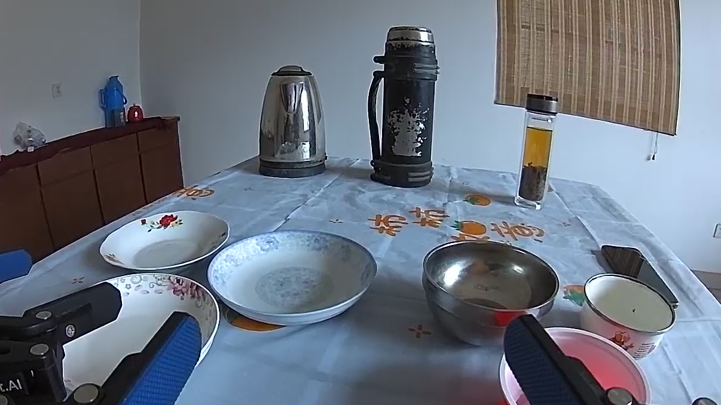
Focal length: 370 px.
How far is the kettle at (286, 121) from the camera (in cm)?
85.2
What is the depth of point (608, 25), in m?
1.490
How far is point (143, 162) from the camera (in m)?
2.227
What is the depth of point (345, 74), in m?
2.037
